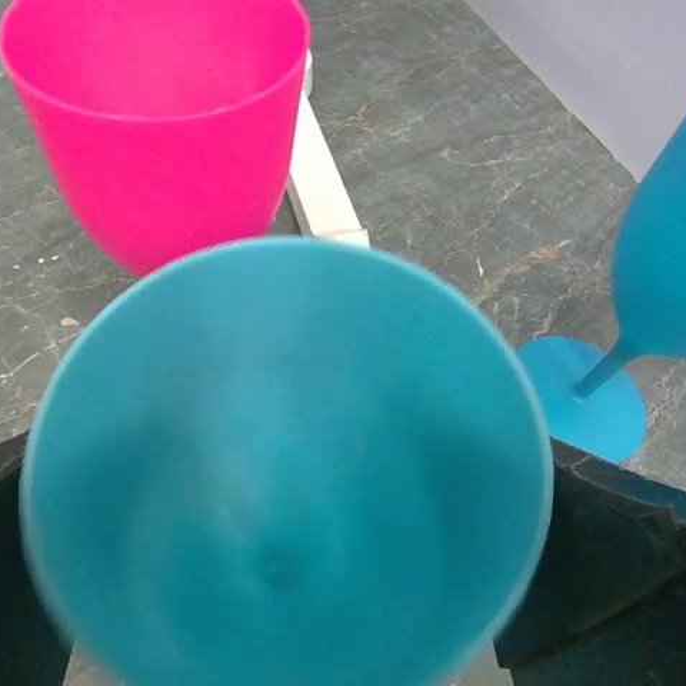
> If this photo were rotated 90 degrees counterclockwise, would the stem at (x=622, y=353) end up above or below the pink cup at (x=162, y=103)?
above
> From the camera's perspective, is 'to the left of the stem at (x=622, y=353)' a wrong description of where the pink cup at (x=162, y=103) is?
no
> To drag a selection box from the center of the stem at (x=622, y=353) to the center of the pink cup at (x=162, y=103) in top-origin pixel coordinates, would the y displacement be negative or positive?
negative
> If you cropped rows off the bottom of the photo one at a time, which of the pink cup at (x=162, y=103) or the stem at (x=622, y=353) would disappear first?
the stem
